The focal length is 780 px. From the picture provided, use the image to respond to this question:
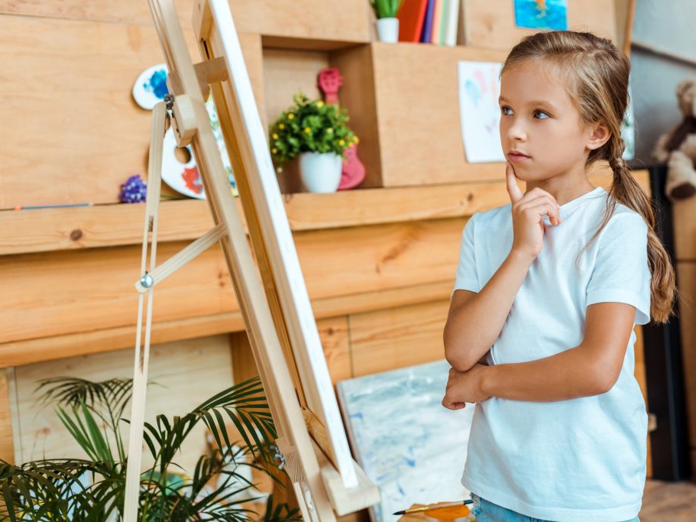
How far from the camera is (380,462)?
7.23 ft

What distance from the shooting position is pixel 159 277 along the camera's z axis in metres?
1.03

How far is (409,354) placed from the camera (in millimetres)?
2383

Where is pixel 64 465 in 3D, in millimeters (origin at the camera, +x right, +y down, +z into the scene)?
(-504, 363, 1396)

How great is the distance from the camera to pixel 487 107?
238 cm

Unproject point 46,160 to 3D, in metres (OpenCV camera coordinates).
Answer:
(-0.66, -0.22, 1.72)

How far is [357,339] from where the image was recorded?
2271 mm

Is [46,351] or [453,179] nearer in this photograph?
[46,351]

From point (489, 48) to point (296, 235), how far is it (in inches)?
35.6

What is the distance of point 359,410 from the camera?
7.28 ft

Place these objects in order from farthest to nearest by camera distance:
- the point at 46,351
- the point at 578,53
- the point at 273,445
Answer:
the point at 46,351 > the point at 273,445 > the point at 578,53

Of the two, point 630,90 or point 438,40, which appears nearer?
point 438,40

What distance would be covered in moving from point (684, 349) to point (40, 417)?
7.11ft

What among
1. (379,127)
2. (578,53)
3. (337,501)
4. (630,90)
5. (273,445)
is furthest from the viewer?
(630,90)

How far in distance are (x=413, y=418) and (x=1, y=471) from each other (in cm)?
125

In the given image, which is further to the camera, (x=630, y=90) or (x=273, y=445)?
(x=630, y=90)

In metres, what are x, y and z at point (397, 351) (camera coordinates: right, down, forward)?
(0.15, 0.28, 2.36)

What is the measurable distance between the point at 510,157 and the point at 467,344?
25 cm

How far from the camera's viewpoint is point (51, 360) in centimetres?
196

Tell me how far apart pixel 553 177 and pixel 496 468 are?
386 mm

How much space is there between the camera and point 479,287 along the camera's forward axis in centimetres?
107

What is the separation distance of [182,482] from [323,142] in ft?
3.22

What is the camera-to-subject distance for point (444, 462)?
7.47 ft
